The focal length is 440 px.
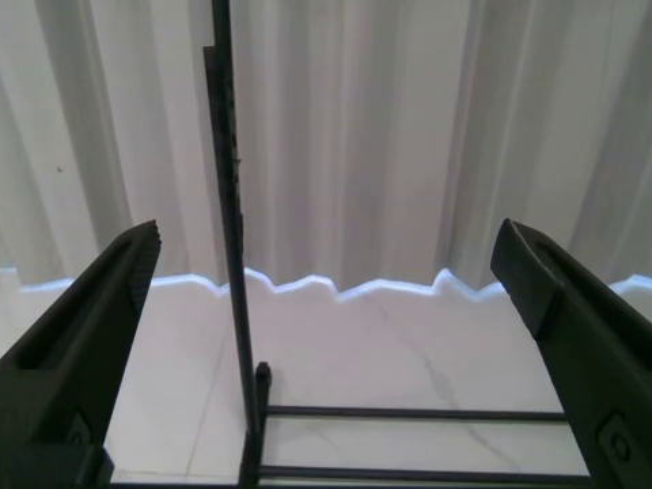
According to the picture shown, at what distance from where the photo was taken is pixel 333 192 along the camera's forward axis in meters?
1.092

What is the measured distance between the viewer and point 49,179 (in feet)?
3.525

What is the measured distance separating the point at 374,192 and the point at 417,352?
41.9 centimetres

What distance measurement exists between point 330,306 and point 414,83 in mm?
614

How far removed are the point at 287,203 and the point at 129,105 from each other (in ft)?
1.454

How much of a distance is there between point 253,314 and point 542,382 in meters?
0.734

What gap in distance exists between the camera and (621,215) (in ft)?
3.609

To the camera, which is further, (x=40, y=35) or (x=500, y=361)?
(x=500, y=361)

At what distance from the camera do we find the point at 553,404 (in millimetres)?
1010

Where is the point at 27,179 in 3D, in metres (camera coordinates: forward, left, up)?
(1.080, 0.777, 0.168)

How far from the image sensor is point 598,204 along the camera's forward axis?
1088 mm

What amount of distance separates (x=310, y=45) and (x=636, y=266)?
100.0 cm

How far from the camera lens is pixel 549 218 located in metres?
1.113

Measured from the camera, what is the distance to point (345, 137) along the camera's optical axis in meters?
1.024

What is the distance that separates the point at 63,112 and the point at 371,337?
0.949 meters

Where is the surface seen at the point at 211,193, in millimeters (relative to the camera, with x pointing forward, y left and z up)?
(1112, 297, 130)

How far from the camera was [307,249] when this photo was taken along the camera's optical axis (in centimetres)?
126.7

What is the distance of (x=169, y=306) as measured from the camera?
121.0 cm

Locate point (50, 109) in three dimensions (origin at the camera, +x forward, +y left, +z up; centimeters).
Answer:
(99.5, 65.7, 32.3)
